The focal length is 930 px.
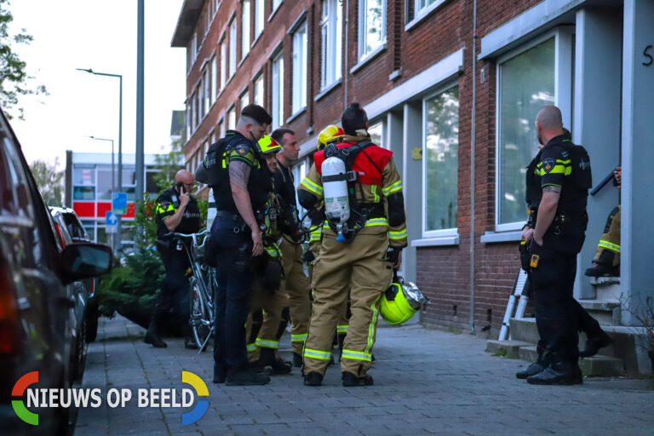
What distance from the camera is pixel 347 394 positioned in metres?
6.43

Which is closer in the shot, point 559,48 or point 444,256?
point 559,48

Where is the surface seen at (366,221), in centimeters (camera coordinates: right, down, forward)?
(30, 3, 698)

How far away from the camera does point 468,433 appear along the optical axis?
4.95 m

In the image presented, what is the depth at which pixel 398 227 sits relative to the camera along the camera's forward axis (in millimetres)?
6945

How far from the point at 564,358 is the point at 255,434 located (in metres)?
2.92

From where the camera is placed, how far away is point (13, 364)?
7.46ft

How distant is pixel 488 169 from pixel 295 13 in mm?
12954

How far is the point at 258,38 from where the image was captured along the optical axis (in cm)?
2895

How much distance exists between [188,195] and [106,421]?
5220mm

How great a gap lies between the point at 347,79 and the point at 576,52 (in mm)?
8971

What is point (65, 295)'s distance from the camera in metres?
3.26

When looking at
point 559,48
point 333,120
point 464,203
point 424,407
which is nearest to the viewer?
point 424,407

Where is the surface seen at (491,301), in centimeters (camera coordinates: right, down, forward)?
(199, 101, 1126)

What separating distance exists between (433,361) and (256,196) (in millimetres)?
2684

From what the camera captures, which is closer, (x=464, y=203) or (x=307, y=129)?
(x=464, y=203)

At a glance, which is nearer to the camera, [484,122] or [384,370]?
[384,370]

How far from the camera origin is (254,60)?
97.8 ft

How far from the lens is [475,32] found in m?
11.9

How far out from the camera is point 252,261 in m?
6.92

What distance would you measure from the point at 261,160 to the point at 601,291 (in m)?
3.88

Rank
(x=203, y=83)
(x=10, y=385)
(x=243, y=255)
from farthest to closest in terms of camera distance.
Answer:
(x=203, y=83), (x=243, y=255), (x=10, y=385)

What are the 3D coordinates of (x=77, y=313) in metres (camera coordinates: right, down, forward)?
(-1.17, 0.45, 4.38)
